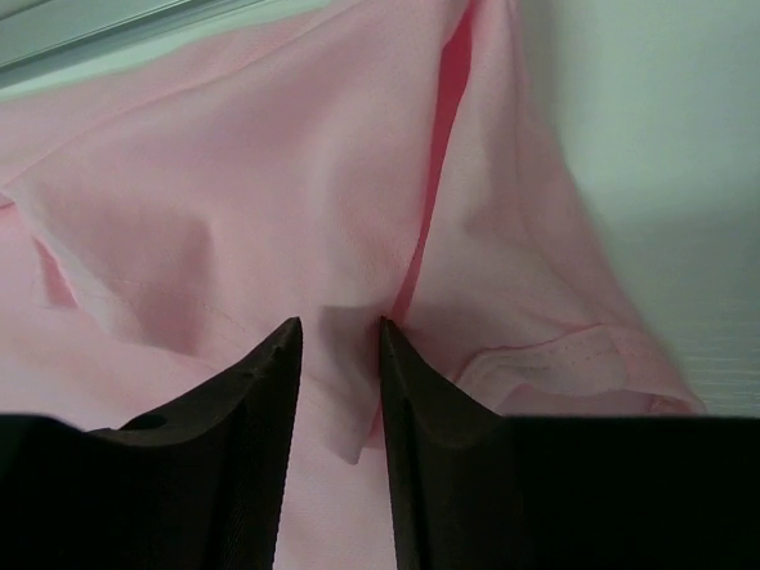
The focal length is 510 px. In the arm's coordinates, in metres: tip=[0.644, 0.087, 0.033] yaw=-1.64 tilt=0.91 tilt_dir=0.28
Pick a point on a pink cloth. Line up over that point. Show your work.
Pink cloth: pixel (340, 165)
Where the gripper would land: (339, 329)
Offset right in the picture ≈ 0.002 m
Offset up in the picture ≈ 0.046 m
Picture right, in the arm's axes = (cos(yaw), sin(yaw)) = (cos(-1.64), sin(-1.64)) = (-0.069, -0.998)
Picture up, in the arm's axes = (-sin(yaw), cos(yaw)) = (0.998, -0.069)
Move = offset right × picture right + offset up × picture up = 0.002 × (-0.069, -0.998) + 0.046 × (0.998, -0.069) = (0.046, -0.005) m
New position = tip + move = (0.644, 0.087) + (0.046, -0.005) = (0.690, 0.082) m
Distance to move = √(0.046² + (-0.005)²) = 0.046 m
Lined up before the move (within 0.02 m)? 0.046 ≥ 0.02, so no
